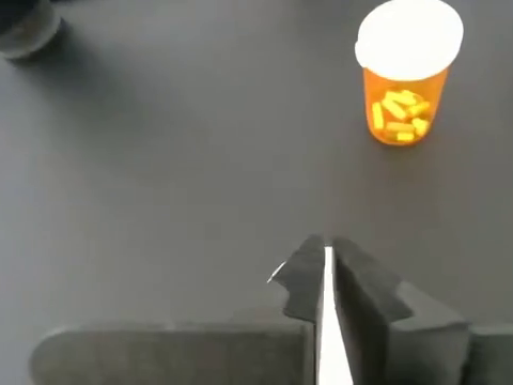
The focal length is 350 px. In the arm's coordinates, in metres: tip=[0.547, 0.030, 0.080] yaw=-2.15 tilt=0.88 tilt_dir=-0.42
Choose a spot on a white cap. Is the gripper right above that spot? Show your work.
White cap: at (407, 47)
Going straight down, the gripper lands at: (342, 307)
Gap right in the image ≈ 0.041 m
Gap up in the image ≈ 0.098 m
Image right, in the arm's axes = (cos(yaw), sin(yaw)) = (cos(-2.15), sin(-2.15)) = (-0.547, -0.837)
Image up, in the arm's axes = (-sin(yaw), cos(yaw)) = (0.837, -0.547)
Move = gap right × image right + gap up × image up = 0.041 × (-0.547, -0.837) + 0.098 × (0.837, -0.547) = (0.060, -0.088) m
New position = tip + move = (0.547, 0.030) + (0.060, -0.088) = (0.607, -0.058) m
Length of the move = √(0.060² + (-0.088)²) = 0.107 m
Lined up (within 0.02 m)? 0.107 ≥ 0.02, so no
